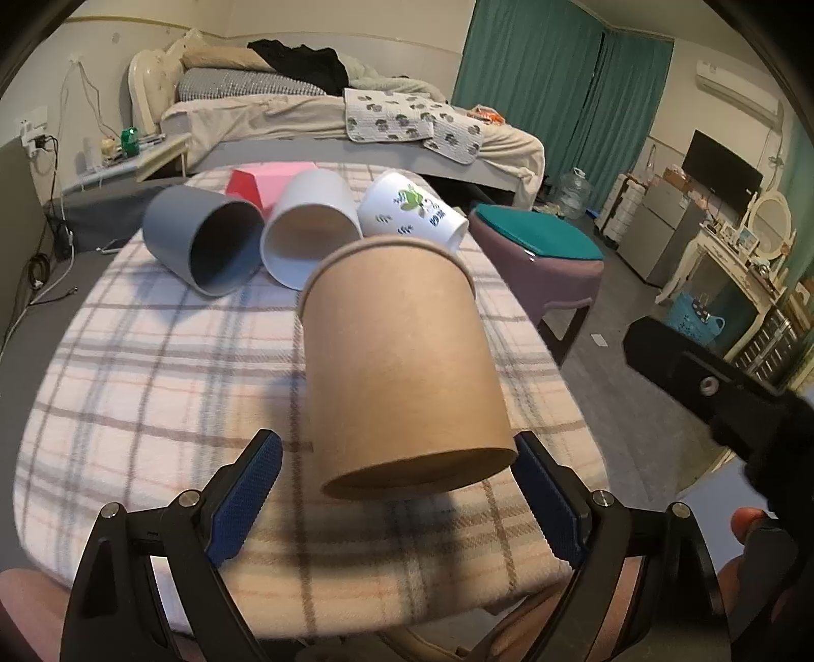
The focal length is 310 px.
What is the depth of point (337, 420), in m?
0.086
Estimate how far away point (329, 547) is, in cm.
11.3
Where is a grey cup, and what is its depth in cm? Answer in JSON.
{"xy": [204, 235], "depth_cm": 21.5}
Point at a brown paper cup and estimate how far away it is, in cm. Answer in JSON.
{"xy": [405, 410], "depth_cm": 8.0}
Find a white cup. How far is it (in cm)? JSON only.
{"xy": [394, 205], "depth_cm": 23.7}
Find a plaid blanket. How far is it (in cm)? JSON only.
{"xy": [159, 382], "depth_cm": 14.7}
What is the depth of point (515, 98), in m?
2.209
